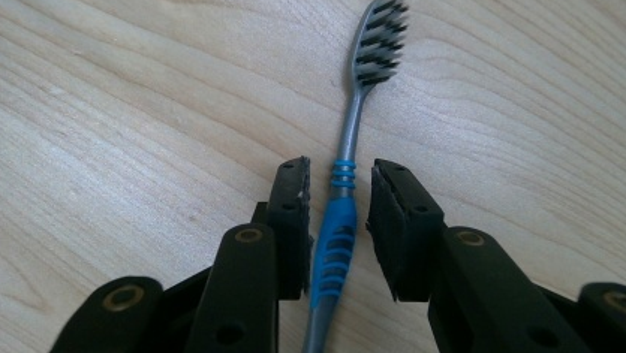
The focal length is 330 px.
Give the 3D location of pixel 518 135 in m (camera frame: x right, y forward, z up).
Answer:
(0.078, 0.123, 0.016)

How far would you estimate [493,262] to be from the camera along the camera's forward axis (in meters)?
0.063

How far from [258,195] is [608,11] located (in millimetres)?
150

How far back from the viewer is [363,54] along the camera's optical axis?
11.0 cm

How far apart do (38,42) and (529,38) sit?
177 millimetres

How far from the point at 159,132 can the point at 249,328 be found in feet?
0.290

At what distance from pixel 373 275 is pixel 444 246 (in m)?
0.055

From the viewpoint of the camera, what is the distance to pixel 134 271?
115mm

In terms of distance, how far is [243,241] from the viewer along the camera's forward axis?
7.0 cm

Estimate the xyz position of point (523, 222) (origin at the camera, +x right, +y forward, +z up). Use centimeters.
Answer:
(8.1, 12.4, -1.8)

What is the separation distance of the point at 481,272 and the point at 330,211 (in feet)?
0.181

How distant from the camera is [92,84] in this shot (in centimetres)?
11.3

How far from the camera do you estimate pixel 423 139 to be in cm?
12.1

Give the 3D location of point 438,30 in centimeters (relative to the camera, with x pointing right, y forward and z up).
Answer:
(4.6, 12.0, 5.4)

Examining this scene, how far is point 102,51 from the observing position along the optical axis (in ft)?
0.371

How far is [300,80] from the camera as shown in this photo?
0.385 ft

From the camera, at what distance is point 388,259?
0.083 meters
